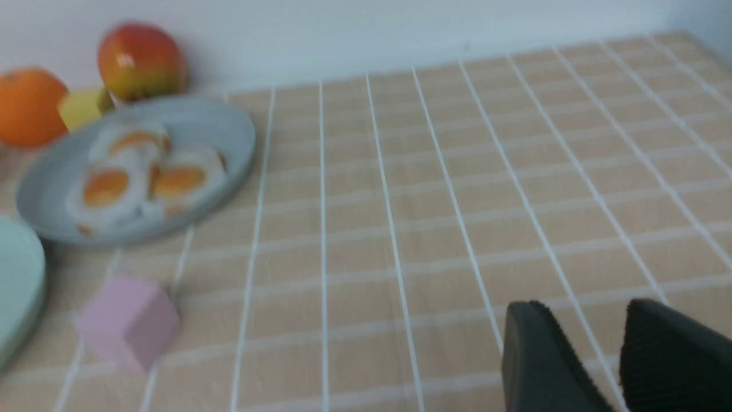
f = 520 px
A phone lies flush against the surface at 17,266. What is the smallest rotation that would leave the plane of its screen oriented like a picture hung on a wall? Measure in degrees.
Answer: 73 deg
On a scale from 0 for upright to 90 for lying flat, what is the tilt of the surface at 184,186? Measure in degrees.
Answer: 84 deg
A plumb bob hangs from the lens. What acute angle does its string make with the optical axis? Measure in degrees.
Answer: 50 deg
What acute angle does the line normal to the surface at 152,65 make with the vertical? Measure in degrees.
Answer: 68 deg
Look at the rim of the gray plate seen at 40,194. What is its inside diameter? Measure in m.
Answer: 0.176 meters
